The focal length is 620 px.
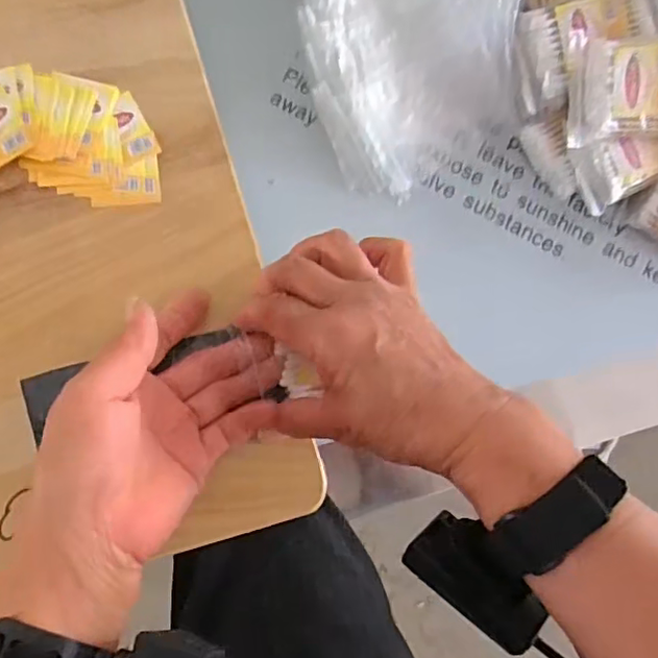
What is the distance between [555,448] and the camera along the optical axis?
272 mm

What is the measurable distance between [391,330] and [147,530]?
0.469 ft

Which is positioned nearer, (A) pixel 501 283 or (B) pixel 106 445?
(B) pixel 106 445

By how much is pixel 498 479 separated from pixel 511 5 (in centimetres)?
31.0

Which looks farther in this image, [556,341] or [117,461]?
[556,341]

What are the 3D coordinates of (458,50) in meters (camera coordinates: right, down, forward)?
(0.079, -0.172, 0.436)

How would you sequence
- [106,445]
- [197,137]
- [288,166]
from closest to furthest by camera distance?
[106,445]
[197,137]
[288,166]

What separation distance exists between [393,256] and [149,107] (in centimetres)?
17.1

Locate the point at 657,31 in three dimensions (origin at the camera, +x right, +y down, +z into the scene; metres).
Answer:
(0.208, -0.185, 0.454)

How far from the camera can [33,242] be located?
0.344m

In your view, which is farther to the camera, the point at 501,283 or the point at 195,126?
the point at 501,283

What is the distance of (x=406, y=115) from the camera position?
0.445m

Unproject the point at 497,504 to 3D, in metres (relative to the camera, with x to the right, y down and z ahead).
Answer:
(0.072, 0.077, 0.267)

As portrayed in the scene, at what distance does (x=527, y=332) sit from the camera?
1.519ft

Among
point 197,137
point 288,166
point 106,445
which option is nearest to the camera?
point 106,445

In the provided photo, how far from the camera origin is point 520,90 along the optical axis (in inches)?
17.65

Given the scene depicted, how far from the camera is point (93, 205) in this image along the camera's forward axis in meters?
0.356

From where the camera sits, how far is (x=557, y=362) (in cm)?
46.4

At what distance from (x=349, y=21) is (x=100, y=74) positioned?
15.9 centimetres

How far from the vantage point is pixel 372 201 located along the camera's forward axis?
0.444 m

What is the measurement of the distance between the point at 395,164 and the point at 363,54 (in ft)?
0.226

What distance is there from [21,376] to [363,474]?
0.331 m

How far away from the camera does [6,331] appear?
32.7 centimetres
